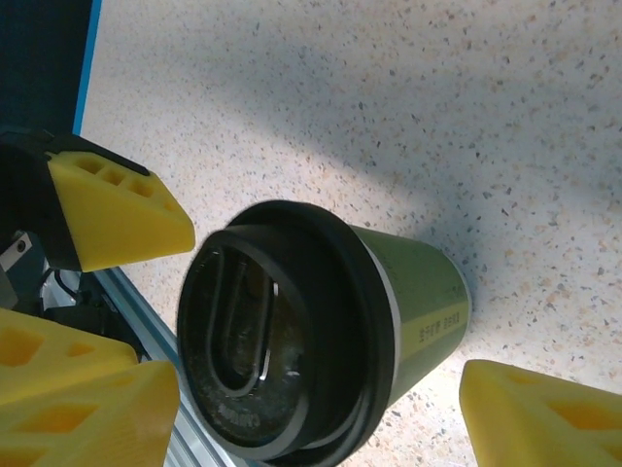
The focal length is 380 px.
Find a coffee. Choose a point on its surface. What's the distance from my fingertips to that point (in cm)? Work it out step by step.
Where the fingertips would meet: pixel (318, 378), depth: about 9.3 cm
Coffee: pixel (321, 341), depth: about 9.3 cm
Ahead = object depth - fingertip depth = 9.3 - 9.3 = 0.0 cm
Right of the fingertips: about 0.1 cm
Down from the fingertips: about -0.9 cm
Distance = sqrt(ahead^2 + right^2 + down^2) = sqrt(0.0^2 + 0.1^2 + (-0.9)^2) = 0.9 cm
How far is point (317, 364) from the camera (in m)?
0.091
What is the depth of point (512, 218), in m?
0.179
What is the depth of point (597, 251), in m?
0.157
